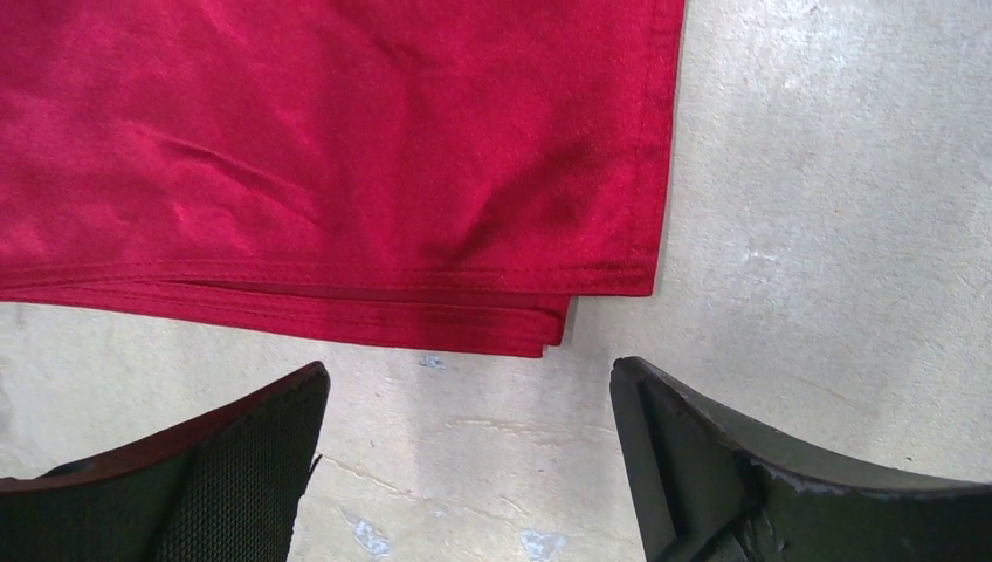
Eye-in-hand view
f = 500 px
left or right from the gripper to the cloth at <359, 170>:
left
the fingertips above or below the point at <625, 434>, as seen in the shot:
above
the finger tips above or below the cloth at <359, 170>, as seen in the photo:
below
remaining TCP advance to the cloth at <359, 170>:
5.0 cm
